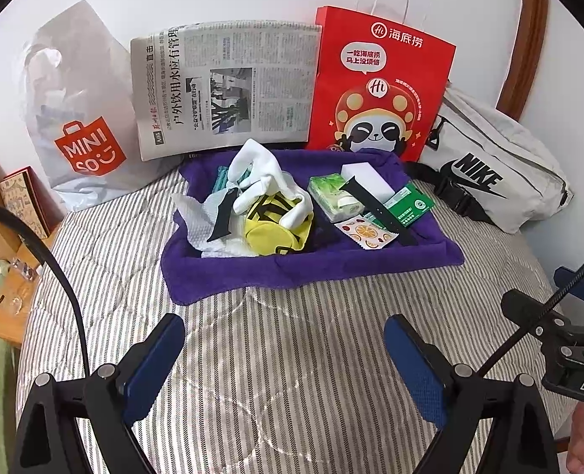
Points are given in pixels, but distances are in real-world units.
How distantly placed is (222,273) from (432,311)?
253mm

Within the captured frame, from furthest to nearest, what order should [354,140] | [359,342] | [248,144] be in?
1. [354,140]
2. [248,144]
3. [359,342]

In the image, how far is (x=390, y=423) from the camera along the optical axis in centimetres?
18.7

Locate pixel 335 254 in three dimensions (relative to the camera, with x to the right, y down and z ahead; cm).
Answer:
(4.6, 1.8, 27.3)

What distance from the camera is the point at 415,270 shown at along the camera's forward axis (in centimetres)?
31.2

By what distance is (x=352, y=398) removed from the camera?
0.675 ft

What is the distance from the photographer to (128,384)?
0.059m

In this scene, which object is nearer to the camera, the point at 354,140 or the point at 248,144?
the point at 248,144

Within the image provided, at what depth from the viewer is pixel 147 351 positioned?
76 millimetres

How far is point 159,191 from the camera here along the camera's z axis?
0.373 meters

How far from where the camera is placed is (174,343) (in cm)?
9.5

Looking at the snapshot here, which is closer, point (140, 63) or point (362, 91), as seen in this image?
point (140, 63)

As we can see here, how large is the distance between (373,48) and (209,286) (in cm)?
39.8

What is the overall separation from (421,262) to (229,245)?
9.44 inches

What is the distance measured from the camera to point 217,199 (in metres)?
0.323

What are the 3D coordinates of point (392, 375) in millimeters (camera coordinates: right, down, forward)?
(105, 141, 222)

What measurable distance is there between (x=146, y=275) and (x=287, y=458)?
0.826 feet

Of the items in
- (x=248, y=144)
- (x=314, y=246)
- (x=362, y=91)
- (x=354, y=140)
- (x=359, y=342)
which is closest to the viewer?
(x=359, y=342)

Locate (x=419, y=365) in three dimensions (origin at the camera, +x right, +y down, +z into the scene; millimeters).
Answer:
(47, 46, 77)

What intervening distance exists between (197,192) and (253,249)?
0.126 m

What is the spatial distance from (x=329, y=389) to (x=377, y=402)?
52 millimetres

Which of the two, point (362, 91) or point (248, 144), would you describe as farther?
point (362, 91)

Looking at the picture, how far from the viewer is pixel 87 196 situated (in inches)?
12.67
